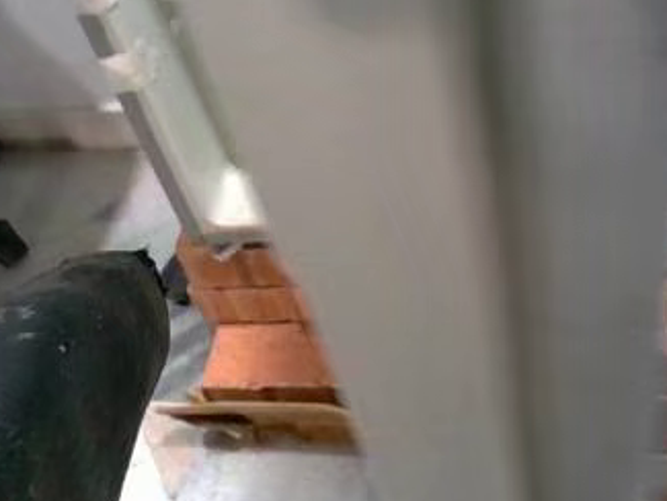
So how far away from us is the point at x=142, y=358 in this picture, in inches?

Roughly 3.7 inches.

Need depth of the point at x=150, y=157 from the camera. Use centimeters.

Roughly 81.0 centimeters.

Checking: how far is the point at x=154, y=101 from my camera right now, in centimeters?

Roughly 76.5 centimeters.

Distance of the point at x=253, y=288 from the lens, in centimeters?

Roughly 96.3 centimeters.

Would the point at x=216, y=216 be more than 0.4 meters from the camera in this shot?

Yes.

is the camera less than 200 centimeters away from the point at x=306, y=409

Yes.

